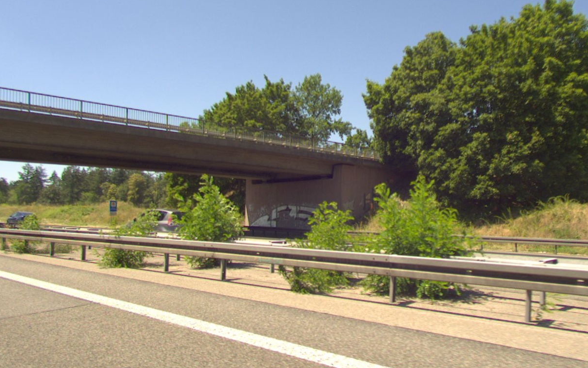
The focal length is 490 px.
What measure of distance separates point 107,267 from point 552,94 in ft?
95.0

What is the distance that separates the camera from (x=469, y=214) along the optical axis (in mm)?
32886

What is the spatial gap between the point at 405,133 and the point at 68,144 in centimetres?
2525

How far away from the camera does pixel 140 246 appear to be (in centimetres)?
1142

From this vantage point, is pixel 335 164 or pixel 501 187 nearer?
pixel 501 187

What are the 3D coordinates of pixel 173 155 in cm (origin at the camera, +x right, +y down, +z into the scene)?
(-773, -176, 3228)

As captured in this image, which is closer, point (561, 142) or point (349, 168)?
point (561, 142)

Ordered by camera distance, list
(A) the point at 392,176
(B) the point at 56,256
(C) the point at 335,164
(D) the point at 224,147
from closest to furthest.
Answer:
(B) the point at 56,256, (D) the point at 224,147, (C) the point at 335,164, (A) the point at 392,176

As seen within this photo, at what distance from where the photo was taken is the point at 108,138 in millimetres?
29174

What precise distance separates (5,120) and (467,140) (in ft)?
87.7

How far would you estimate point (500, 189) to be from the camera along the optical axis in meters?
30.1

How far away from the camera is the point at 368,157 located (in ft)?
138

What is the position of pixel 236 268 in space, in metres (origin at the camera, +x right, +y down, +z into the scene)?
(-1.40, 2.03, 12.08)

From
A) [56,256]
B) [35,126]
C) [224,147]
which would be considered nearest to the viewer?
[56,256]

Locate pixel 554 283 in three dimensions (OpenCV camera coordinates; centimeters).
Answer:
(303, 113, 544)

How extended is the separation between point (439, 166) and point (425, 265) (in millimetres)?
27376

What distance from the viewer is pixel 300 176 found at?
1745 inches

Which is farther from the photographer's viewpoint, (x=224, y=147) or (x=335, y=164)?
(x=335, y=164)

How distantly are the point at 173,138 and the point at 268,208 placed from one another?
58.3 feet

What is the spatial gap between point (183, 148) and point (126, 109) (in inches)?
199

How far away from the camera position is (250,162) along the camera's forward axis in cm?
3612

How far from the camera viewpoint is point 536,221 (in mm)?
27753

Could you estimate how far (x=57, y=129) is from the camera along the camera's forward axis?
87.6ft
